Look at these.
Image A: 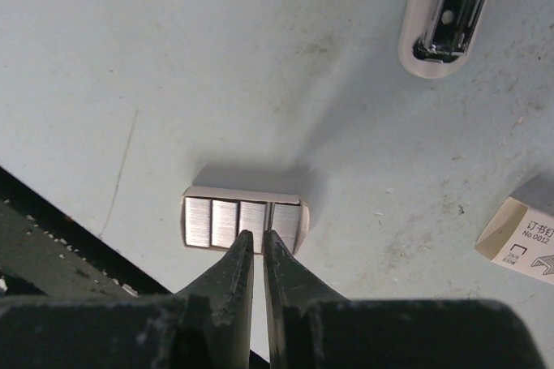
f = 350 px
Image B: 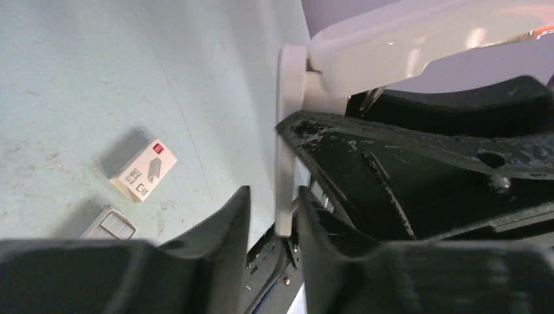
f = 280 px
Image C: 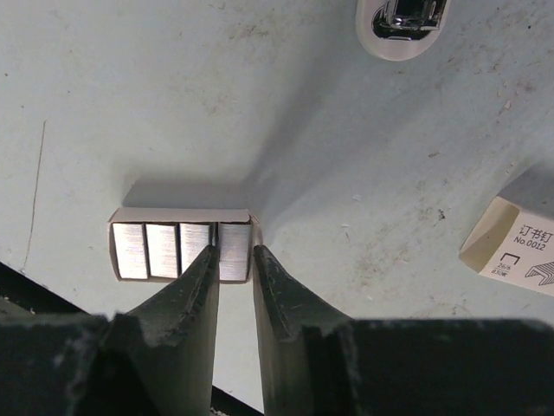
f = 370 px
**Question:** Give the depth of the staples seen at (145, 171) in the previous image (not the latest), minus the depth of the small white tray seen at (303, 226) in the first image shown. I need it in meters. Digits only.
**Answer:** 0.078

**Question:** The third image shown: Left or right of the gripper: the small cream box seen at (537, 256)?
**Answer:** right

